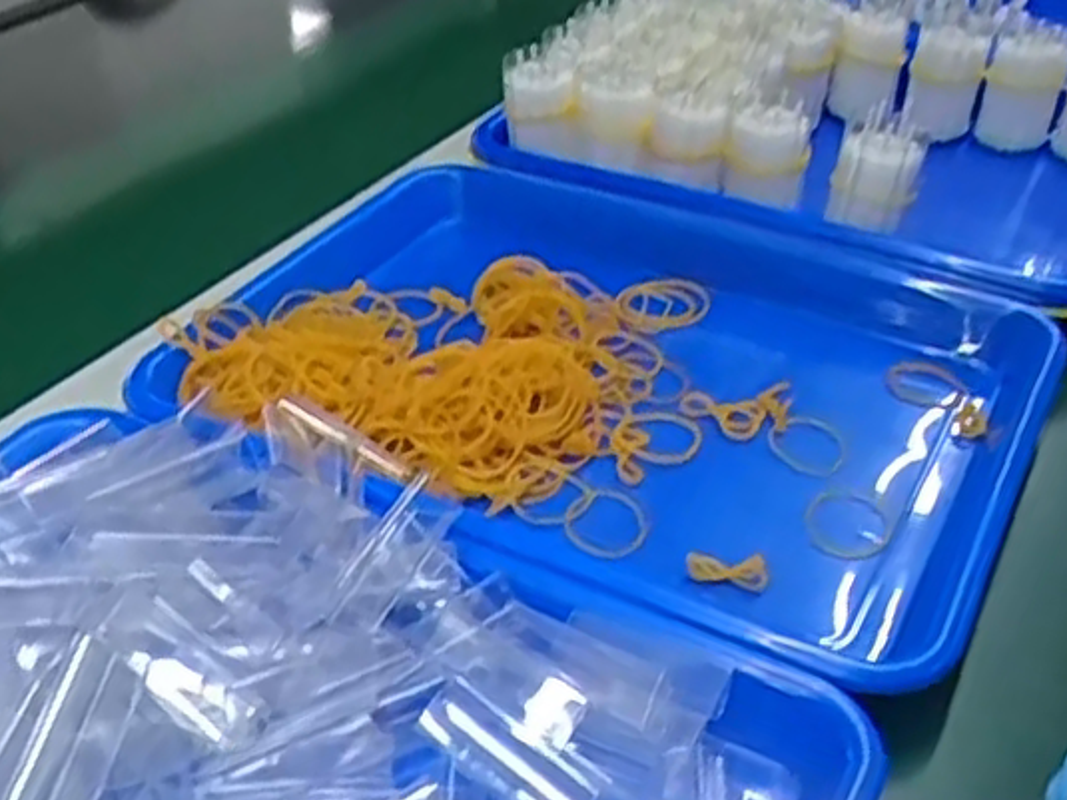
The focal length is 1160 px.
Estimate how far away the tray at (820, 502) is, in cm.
50.4
